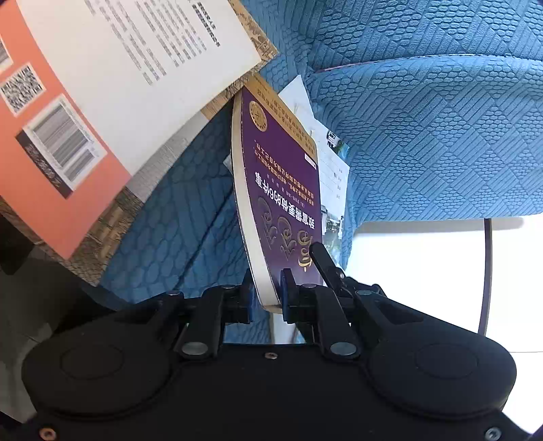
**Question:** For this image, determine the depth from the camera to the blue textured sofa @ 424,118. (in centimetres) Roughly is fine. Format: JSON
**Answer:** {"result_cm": 31}

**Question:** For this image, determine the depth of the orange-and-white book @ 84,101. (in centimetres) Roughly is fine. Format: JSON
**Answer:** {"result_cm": 8}

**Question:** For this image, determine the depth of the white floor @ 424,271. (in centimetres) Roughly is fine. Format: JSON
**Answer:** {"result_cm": 53}

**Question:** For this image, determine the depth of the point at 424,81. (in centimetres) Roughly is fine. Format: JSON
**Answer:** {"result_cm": 26}

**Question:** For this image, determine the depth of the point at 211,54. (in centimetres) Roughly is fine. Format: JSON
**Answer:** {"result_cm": 14}

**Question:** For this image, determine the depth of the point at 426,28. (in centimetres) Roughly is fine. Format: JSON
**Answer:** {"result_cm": 22}

